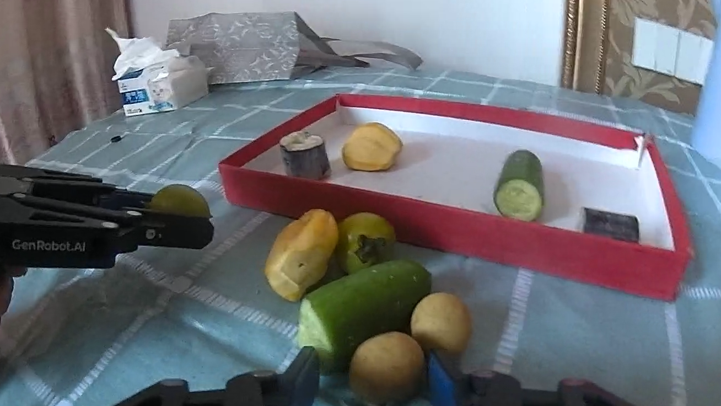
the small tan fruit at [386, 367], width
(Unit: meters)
My estimate is 0.031m.

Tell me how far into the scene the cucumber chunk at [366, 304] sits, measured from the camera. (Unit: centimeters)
Looks like 16.7cm.

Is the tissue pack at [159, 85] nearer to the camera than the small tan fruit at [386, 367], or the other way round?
The small tan fruit is closest.

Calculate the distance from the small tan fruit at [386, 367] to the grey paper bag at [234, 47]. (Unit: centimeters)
Roughly 65.3cm.

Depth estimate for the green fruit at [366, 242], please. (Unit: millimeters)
Roughly 205mm from the viewpoint.

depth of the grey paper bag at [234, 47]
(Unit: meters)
Approximately 0.608m.

